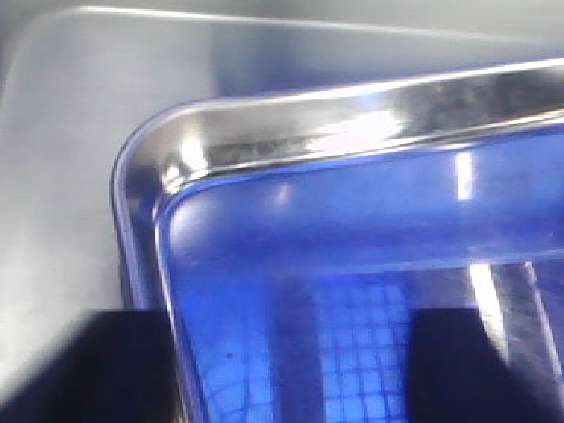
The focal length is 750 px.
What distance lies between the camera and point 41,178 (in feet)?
0.730

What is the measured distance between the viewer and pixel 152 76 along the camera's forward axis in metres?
0.245

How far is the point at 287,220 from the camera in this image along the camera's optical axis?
0.793ft

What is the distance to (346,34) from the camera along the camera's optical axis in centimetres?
27.0

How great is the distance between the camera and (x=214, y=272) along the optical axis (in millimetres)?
233

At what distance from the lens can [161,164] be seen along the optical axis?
224 mm

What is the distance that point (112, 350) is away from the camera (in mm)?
100

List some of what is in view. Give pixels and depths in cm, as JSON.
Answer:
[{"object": "shiny silver tray", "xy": [449, 111], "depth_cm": 25.3}]

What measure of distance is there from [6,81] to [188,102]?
62mm

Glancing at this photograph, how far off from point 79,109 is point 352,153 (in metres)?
0.090

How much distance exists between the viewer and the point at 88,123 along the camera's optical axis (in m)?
0.233

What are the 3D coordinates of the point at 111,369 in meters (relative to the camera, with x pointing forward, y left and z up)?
(0.096, 0.021, -0.020)

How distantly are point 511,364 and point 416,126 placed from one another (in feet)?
0.265

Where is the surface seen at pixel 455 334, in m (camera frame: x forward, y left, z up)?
(0.101, -0.023, -0.016)

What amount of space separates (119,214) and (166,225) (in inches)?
1.07

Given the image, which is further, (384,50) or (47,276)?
(384,50)
